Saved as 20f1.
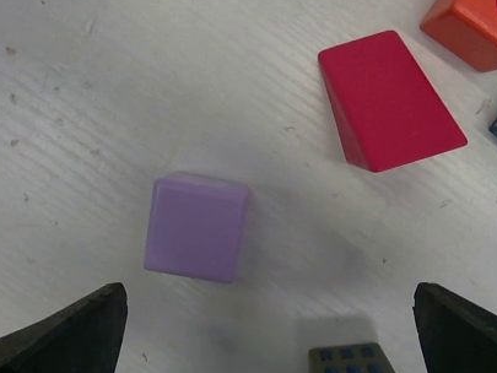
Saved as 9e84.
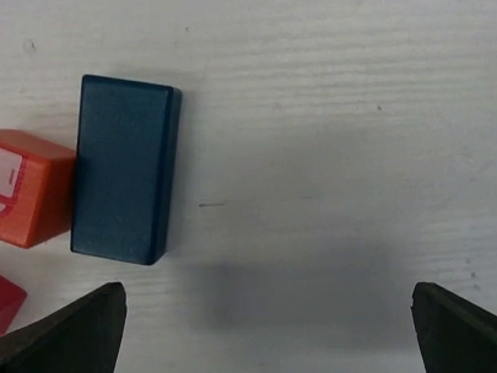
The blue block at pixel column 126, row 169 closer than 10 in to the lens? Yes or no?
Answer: Yes.
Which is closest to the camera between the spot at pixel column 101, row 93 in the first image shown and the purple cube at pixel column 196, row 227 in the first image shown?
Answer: The purple cube at pixel column 196, row 227 in the first image shown.
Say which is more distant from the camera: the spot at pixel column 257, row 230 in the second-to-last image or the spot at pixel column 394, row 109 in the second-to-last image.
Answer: The spot at pixel column 257, row 230 in the second-to-last image.
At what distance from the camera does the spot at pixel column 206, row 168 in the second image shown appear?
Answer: Approximately 6.7 in.
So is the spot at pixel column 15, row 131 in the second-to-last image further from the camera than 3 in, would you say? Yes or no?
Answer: Yes.
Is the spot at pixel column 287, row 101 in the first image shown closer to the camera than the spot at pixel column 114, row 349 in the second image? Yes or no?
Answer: No.
